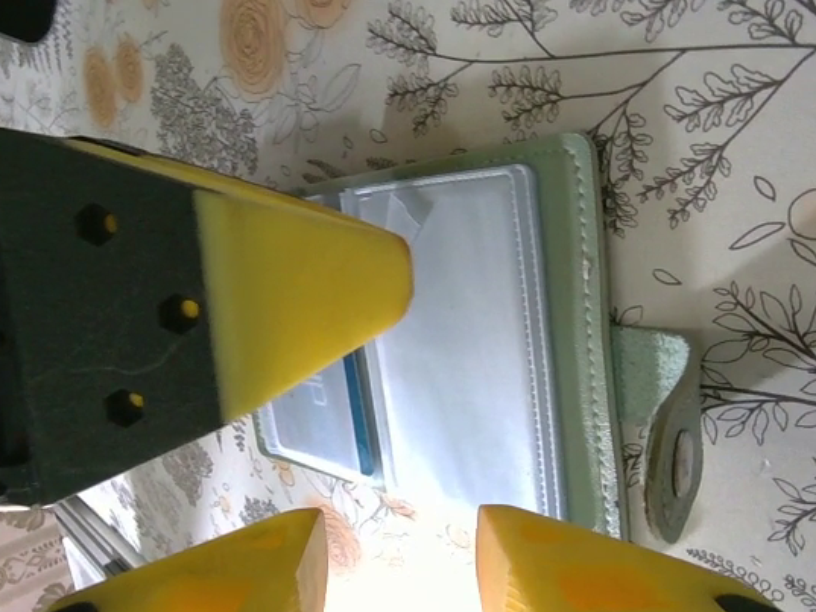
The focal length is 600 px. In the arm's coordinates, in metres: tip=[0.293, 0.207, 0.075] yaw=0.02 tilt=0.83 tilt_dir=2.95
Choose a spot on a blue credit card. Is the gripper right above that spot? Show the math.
Blue credit card: at (360, 401)
Where the gripper would land: (589, 418)
Offset right in the image ≈ -0.075 m
Offset up in the image ≈ -0.018 m (measured parallel to the ground, though from here the point appears above the landing spot)
Image right, in the arm's axes = (cos(yaw), sin(yaw)) = (cos(0.02), sin(0.02)) = (1.000, 0.020)
Image up, in the arm's axes = (-sin(yaw), cos(yaw)) = (-0.020, 1.000)
Move = offset right · image right + offset up · image up = -0.075 · (1.000, 0.020) + (-0.018) · (-0.020, 1.000) = (-0.075, -0.019) m
Goal = tip + move = (0.293, 0.207) + (-0.075, -0.019) = (0.218, 0.188) m
Length of the move = √((-0.075)² + (-0.019)²) = 0.077 m
Lined up (within 0.02 m)? 0.077 ≥ 0.02, so no
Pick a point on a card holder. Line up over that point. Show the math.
Card holder: at (474, 310)
Where the gripper would land: (589, 418)
Offset right in the image ≈ -0.031 m
Offset up in the image ≈ 0.020 m
Image right, in the arm's axes = (cos(yaw), sin(yaw)) = (cos(0.02), sin(0.02)) = (1.000, 0.020)
Image up, in the arm's axes = (-sin(yaw), cos(yaw)) = (-0.020, 1.000)
Move = offset right · image right + offset up · image up = -0.031 · (1.000, 0.020) + 0.020 · (-0.020, 1.000) = (-0.031, 0.019) m
Goal = tip + move = (0.293, 0.207) + (-0.031, 0.019) = (0.262, 0.226) m
Length of the move = √((-0.031)² + 0.019²) = 0.036 m
Lined up to begin with (within 0.02 m)? 0.036 ≥ 0.02, so no
